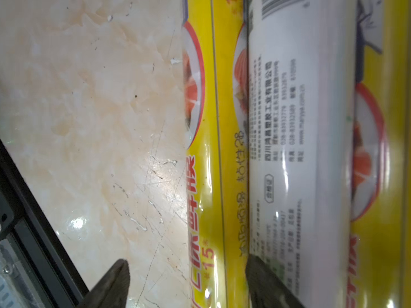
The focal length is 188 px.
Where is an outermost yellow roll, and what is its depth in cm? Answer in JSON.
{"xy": [213, 174], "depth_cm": 10.5}
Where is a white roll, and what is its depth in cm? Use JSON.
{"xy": [302, 144], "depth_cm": 8.4}
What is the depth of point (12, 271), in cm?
22.1
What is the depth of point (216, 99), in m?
0.101
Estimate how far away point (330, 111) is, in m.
0.082
